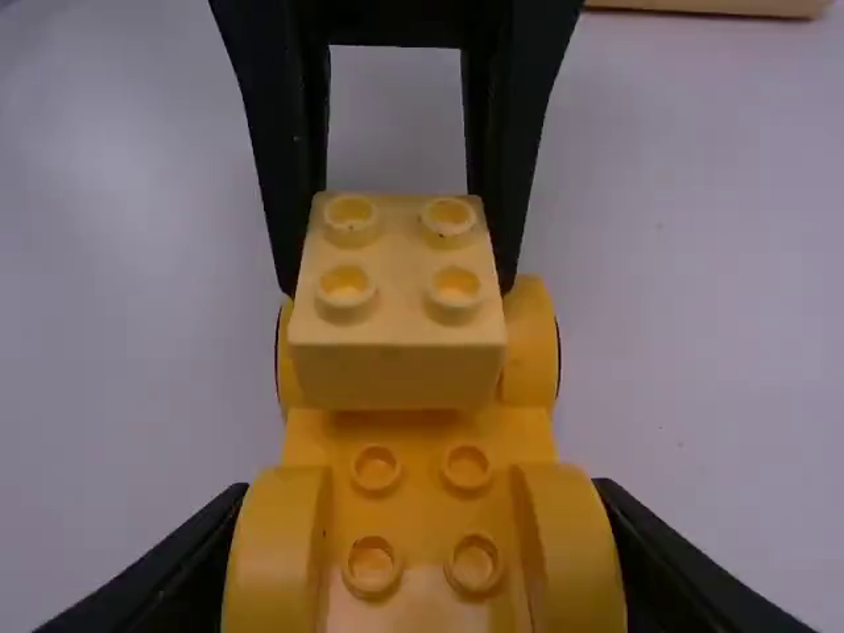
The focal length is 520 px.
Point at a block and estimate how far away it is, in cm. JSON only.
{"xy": [397, 326], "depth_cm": 8.3}
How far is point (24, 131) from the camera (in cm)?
21.3
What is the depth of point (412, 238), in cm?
9.4
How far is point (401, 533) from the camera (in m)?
0.087
